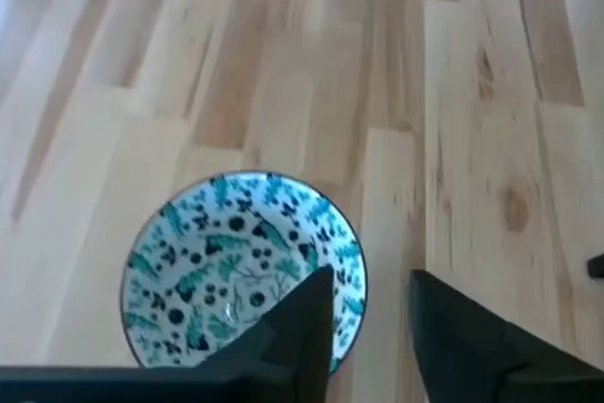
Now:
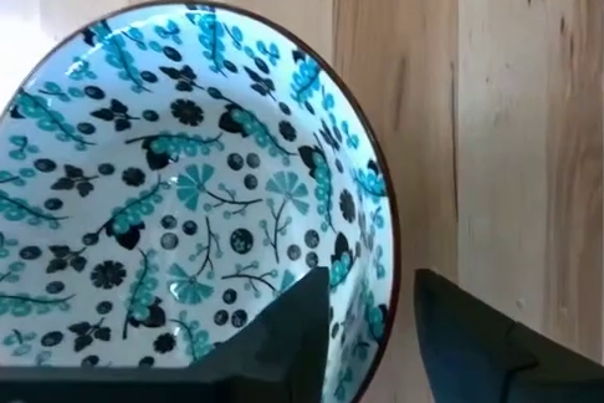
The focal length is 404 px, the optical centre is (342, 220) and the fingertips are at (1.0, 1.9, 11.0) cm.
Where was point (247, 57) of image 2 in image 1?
[288, 197]
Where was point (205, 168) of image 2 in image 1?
[237, 256]
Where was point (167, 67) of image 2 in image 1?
[240, 199]
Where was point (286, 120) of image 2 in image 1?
[294, 230]
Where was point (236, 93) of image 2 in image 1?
[269, 215]
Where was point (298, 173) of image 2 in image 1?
[296, 259]
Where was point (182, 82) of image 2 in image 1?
[242, 207]
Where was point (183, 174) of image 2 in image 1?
[223, 259]
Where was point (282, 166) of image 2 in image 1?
[286, 255]
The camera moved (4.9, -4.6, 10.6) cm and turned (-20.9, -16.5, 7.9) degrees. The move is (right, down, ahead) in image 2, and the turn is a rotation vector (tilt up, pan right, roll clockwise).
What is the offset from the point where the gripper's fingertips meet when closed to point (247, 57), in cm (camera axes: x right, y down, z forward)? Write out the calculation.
Same point in image 1: (288, 197)
Lens distortion: small
With the camera's turn undone = (288, 197) rotated by (20.9, 16.5, -7.9) degrees = (393, 38)
Parallax in x = 393 - 247 = 146 px
Pixels from centre = 393 - 342 = 51 px
Depth = (focal length × move right - pixels from centre × move ahead) / parallax = (404 × 4.9 - 51 × 10.6) / 146 = (1979.6 - 540.6) / 146 = 1439 / 146 = 9.9 cm
Right of the camera = (x - centre x) × depth / focal length = (247 - 342) × 9.9 / 404 = -2.3 cm
Down from the camera = (y - centre y) × depth / focal length = (57 - 220) × 9.9 / 404 = -4.0 cm
From the fingertips = (right, down, depth) - fingertips = (-2.3, -4.0, 9.9) - (1.0, 1.9, 11.0) = (-3.3, -5.9, -1.1) cm
Between the fingers? no
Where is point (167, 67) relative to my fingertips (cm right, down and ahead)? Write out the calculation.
Same point in image 1: (240, 199)
Lens distortion: small
With the camera's turn undone = (240, 199) rotated by (20.9, 16.5, -7.9) degrees = (343, 51)
Parallax in x = 343 - 167 = 176 px
Pixels from centre = 343 - 342 = 1 px
Depth = (focal length × move right - pixels from centre × move ahead) / parallax = (404 × 4.9 - 1 × 10.6) / 176 = (1979.6 - 10.6) / 176 = 1969 / 176 = 11.2 cm
Right of the camera = (x - centre x) × depth / focal length = (167 - 342) × 11.2 / 404 = -4.9 cm
Down from the camera = (y - centre y) × depth / focal length = (67 - 220) × 11.2 / 404 = -4.2 cm
From the fingertips = (right, down, depth) - fingertips = (-4.9, -4.2, 11.2) - (1.0, 1.9, 11.0) = (-5.9, -6.1, 0.2) cm
Between the fingers? no
